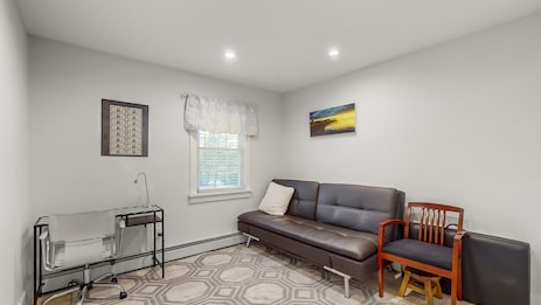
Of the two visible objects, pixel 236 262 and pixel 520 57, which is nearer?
pixel 520 57

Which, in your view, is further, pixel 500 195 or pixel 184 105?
pixel 184 105

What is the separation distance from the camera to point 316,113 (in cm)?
412

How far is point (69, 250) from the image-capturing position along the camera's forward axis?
2190mm

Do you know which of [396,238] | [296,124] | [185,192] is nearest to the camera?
[396,238]

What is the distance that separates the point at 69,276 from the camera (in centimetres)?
267

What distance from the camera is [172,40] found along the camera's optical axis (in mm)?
2720

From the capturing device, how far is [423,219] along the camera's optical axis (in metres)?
2.79

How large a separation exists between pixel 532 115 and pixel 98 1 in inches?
142

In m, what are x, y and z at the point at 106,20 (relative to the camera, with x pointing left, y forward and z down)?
(1.42, 2.35, -1.14)

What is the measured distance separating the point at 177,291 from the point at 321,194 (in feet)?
6.93

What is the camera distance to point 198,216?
3.65 metres

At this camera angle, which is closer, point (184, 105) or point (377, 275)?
point (377, 275)

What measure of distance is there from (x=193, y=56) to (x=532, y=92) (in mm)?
3246

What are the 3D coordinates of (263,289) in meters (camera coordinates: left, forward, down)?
(0.07, 2.65, 1.37)

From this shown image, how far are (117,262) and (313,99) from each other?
338 cm

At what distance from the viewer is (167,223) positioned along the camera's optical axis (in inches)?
132

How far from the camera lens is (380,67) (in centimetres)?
335

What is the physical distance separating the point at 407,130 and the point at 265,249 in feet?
8.01

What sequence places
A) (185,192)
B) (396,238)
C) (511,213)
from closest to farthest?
(511,213), (396,238), (185,192)

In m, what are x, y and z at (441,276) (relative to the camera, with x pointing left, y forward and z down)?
(-1.42, 2.23, 1.04)

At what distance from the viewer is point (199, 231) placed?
3650mm

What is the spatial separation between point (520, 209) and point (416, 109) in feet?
4.26
